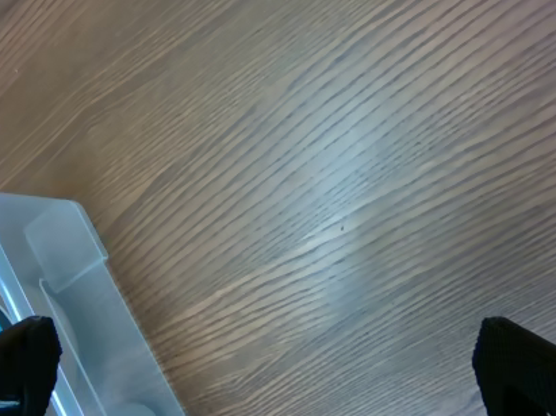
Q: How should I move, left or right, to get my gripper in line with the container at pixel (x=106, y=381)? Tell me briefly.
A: Should be left.
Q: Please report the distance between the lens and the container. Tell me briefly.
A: Around 0.419 m.
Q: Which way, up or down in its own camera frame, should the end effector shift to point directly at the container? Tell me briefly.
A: Down, in its own frame.
